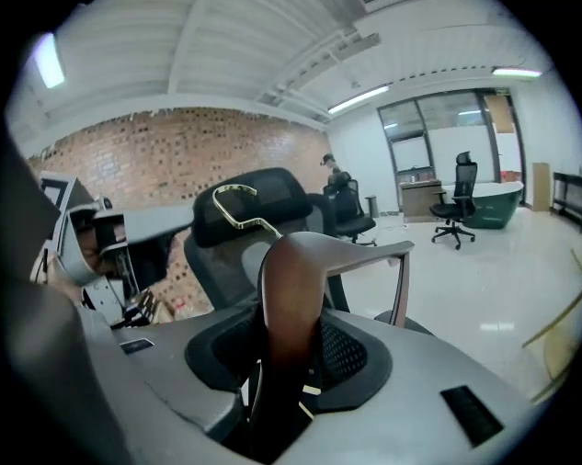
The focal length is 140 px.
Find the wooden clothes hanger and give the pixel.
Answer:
(292, 268)

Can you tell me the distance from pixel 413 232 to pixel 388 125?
3.722 m

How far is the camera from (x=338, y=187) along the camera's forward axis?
8.612ft

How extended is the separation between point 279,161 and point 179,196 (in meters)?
2.091

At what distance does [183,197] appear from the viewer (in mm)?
1565

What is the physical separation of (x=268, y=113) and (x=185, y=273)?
359.5 centimetres

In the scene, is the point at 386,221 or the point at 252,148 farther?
the point at 386,221

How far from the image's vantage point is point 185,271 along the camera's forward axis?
1.570 metres

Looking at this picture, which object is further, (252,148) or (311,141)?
(311,141)

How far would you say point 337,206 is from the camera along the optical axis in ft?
8.966

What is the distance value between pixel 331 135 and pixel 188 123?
4889 millimetres

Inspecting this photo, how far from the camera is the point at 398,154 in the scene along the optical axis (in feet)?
12.390

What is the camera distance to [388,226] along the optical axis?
11.945 feet

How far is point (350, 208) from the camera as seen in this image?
265.9 centimetres

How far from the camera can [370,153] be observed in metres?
4.182

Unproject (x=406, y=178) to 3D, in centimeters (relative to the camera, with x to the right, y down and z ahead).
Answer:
(394.3, -180.5, 384.3)

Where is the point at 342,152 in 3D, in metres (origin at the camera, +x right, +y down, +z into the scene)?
(1.958, -3.021, 4.712)

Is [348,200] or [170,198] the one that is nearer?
[170,198]
